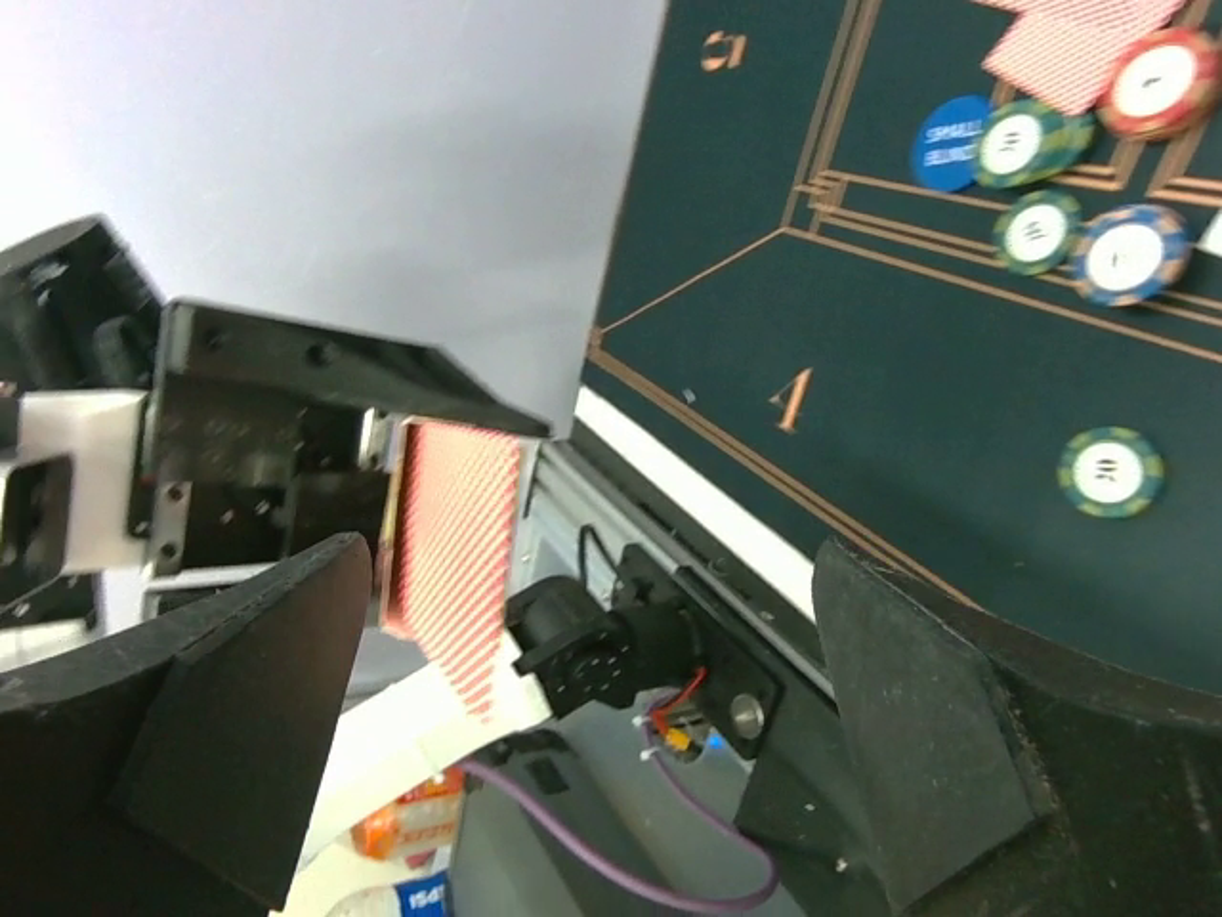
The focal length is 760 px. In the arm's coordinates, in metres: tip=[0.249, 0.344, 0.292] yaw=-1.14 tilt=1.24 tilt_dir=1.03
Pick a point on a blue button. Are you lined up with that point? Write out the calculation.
Blue button: pixel (944, 148)
Where the gripper would land if lowered straight down: (1211, 516)
Offset right in the image ≈ -0.113 m
Offset up in the image ≈ 0.190 m
Image right, in the arm's axes = (cos(yaw), sin(yaw)) = (cos(-1.14), sin(-1.14)) = (0.418, -0.909)
Image up, in the arm's axes = (-sin(yaw), cos(yaw)) = (0.909, 0.418)
Move = offset right · image right + offset up · image up = -0.113 · (0.418, -0.909) + 0.190 · (0.909, 0.418) = (0.125, 0.182) m
Goal = tip + move = (0.249, 0.344) + (0.125, 0.182) = (0.374, 0.526) m
Length of the move = √(0.125² + 0.182²) = 0.221 m
Lined up (within 0.02 m)? 0.221 ≥ 0.02, so no
